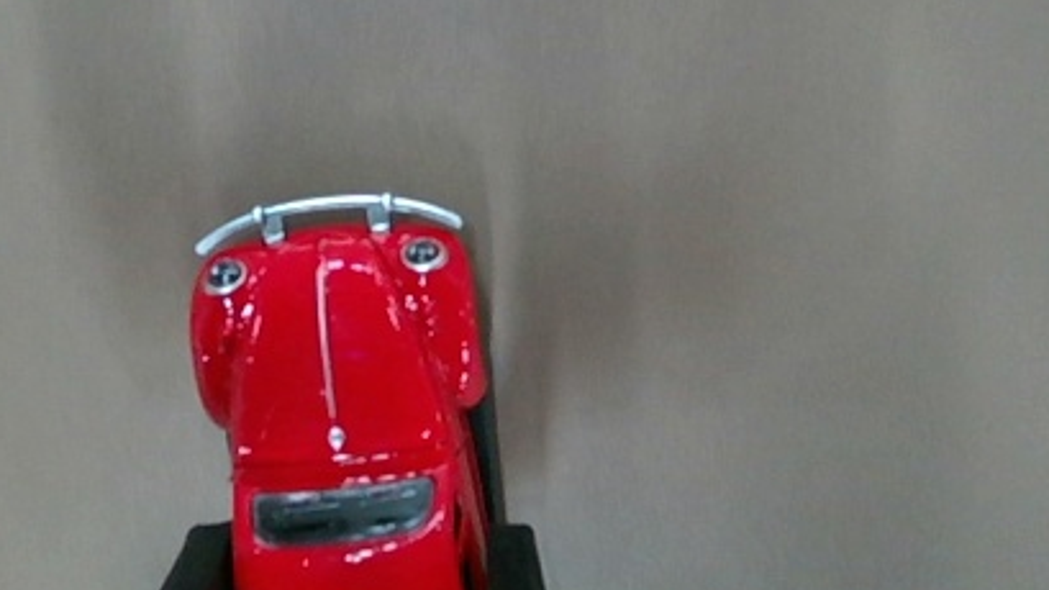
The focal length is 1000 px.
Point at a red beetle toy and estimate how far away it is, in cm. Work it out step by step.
Pixel: (334, 334)
Edges: (233, 519), (480, 487)
Apparent size = √((480 − 233)² + (519 − 487)²) = 249 px
Physical size ≈ 3.6 cm
Distance from the camera = focal length × physical size ÷ apparent size = 1000 × 3.6 ÷ 249 = 14.5 cm
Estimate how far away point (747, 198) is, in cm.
16.7
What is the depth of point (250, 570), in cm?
14.0
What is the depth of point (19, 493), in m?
0.177
